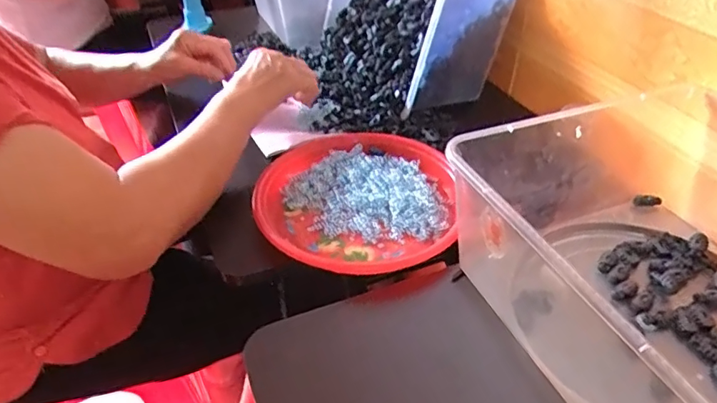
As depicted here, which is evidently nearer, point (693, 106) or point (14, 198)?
point (14, 198)

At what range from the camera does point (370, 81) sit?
790 mm

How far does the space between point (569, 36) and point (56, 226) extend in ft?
2.160

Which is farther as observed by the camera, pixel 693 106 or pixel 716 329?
pixel 693 106

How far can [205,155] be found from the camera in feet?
1.834

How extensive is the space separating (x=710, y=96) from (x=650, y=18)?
11.6 cm

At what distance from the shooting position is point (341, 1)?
915 mm

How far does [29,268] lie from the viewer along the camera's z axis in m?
0.582

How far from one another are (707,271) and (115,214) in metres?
0.578

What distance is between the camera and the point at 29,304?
60.4 centimetres

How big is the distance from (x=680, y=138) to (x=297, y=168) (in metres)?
0.437

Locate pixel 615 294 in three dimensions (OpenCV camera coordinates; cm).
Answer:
(24.5, 8.8, 49.4)

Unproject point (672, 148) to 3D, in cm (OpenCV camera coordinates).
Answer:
(34.5, -5.8, 57.1)

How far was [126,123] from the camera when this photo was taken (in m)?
1.579

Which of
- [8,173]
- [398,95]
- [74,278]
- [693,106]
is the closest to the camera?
[8,173]

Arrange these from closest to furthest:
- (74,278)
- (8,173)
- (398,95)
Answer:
1. (8,173)
2. (74,278)
3. (398,95)

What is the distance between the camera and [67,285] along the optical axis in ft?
1.984

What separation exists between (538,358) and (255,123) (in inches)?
17.35

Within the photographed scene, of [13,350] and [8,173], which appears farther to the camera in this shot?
[13,350]

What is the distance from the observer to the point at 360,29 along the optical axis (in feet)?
2.882

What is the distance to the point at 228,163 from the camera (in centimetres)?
60.1

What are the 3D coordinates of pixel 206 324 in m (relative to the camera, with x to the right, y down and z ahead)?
(-0.195, 0.157, 0.666)

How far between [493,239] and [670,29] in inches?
13.48
